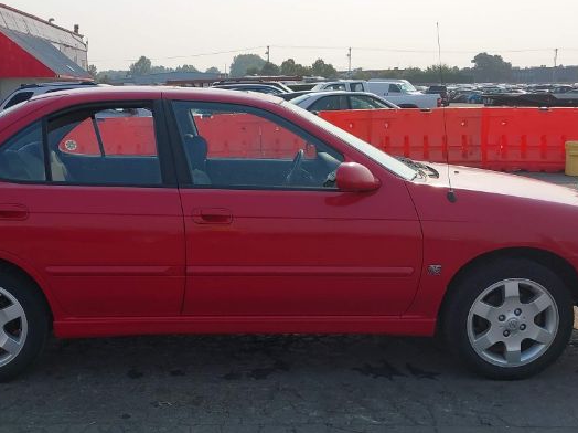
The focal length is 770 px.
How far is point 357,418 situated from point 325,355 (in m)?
0.92

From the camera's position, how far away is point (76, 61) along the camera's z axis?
60.2 meters

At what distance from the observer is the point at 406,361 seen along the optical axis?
4814mm

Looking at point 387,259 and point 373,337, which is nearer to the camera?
point 387,259

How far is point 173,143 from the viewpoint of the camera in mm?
4322

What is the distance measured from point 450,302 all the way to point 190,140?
1.75m

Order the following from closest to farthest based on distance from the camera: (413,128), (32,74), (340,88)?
(413,128)
(340,88)
(32,74)

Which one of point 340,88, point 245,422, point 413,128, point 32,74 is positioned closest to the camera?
point 245,422

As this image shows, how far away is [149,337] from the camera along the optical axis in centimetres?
514

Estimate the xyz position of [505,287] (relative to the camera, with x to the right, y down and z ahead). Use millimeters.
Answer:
(1214, 403, 4433)

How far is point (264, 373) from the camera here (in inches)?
178

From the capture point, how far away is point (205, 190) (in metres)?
4.24

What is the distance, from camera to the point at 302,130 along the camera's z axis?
4.44m

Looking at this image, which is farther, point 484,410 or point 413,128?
point 413,128

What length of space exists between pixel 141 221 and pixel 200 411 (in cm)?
107

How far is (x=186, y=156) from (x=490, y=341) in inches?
79.6

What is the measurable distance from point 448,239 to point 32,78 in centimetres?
4016

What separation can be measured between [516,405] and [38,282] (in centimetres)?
270

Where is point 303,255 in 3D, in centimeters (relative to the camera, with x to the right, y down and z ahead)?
(8, 22, 427)

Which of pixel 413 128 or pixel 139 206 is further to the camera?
pixel 413 128

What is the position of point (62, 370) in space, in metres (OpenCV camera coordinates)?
(-1.37, 0.93, 4.53)

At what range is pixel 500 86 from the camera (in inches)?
2376

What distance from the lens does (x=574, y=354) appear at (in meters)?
5.03
